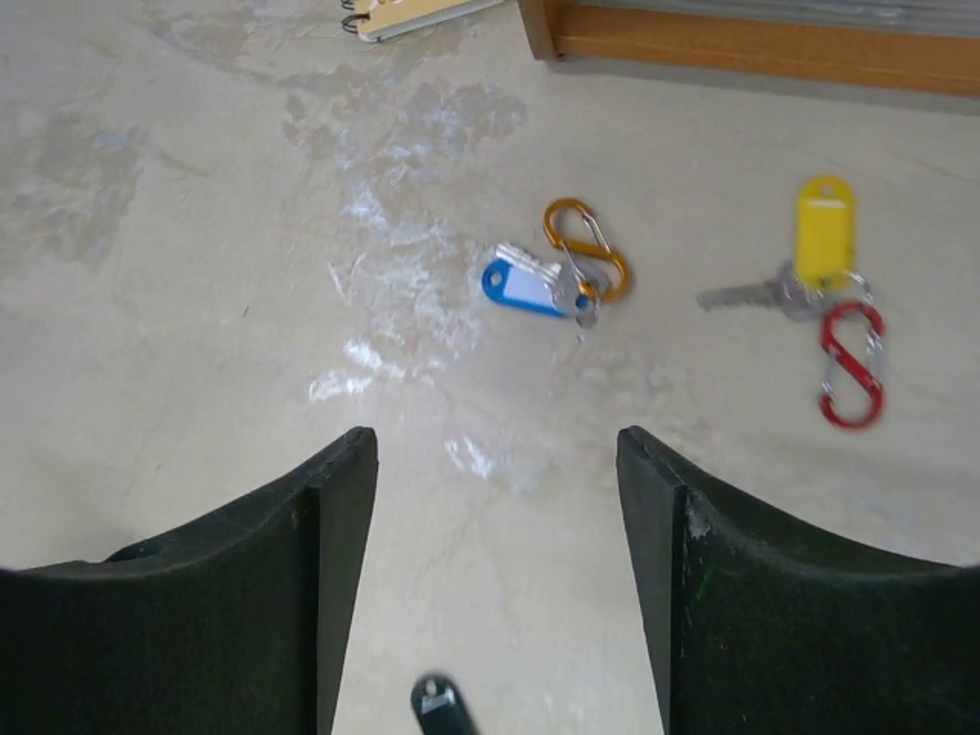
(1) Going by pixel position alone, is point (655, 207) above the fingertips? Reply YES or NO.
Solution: YES.
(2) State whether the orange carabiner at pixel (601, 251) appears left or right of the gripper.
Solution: Right.
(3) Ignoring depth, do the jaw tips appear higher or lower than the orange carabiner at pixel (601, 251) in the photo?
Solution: Lower.
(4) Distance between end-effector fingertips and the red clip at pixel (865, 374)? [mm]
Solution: ~171 mm.
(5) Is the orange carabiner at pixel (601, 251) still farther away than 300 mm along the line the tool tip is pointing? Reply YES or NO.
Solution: NO.
